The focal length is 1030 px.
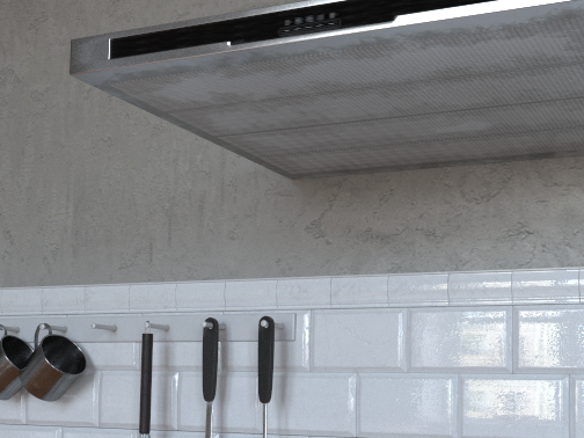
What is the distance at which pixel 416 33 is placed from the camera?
4.04 ft

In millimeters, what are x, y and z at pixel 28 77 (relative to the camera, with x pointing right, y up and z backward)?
(-605, 324, -2376)

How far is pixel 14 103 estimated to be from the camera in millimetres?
2381

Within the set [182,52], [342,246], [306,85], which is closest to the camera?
[182,52]

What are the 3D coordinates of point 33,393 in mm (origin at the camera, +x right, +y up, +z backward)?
(-526, -354, -2052)

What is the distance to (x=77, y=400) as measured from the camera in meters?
2.12

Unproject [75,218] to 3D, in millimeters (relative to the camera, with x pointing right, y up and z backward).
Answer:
(-476, 1, -2255)

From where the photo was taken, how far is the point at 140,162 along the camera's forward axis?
86.8 inches

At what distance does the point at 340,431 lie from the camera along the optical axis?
73.6 inches

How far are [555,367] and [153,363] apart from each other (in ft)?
2.62

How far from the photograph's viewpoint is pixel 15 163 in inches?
92.6

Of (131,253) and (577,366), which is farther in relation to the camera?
(131,253)

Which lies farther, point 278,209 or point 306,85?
point 278,209

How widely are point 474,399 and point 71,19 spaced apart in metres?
1.26

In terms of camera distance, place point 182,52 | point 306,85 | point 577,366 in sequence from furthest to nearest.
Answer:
point 577,366
point 306,85
point 182,52

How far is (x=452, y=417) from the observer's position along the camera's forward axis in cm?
178

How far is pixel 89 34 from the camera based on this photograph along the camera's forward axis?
2.32 meters

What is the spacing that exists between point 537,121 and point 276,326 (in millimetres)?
623

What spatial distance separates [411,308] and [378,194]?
0.79 ft

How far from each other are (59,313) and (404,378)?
31.0 inches

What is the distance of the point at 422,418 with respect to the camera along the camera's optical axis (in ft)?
5.92

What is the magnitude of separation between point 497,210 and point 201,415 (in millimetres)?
692
